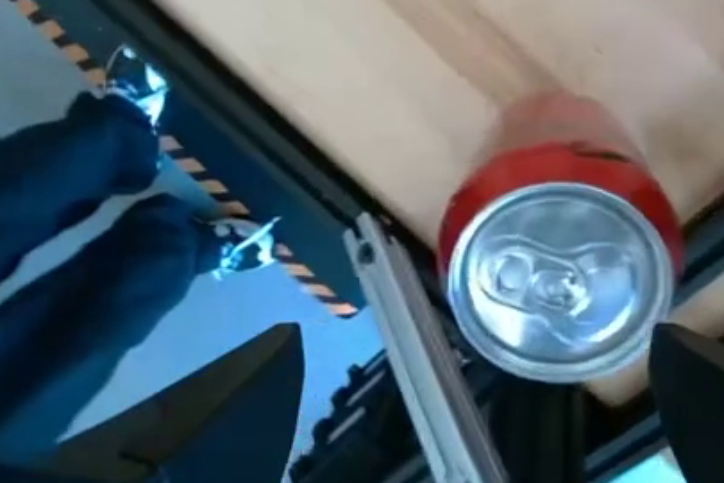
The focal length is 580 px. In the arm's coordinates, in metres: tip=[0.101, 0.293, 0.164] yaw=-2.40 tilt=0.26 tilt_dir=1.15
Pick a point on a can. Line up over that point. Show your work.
Can: at (560, 229)
Where the gripper would land: (511, 261)
Offset right in the image ≈ 0.011 m
Offset up in the image ≈ 0.009 m
Image right, in the arm's axes = (cos(yaw), sin(yaw)) = (cos(-2.40), sin(-2.40)) = (-0.737, -0.675)
Image up, in the arm's axes = (-sin(yaw), cos(yaw)) = (0.675, -0.737)
Move = offset right · image right + offset up · image up = 0.011 · (-0.737, -0.675) + 0.009 · (0.675, -0.737) = (-0.002, -0.014) m
New position = tip + move = (0.101, 0.293) + (-0.002, -0.014) = (0.099, 0.279) m
Length of the move = √((-0.002)² + (-0.014)²) = 0.014 m
Lined up before moving (within 0.02 m)? 0.014 < 0.02, so yes
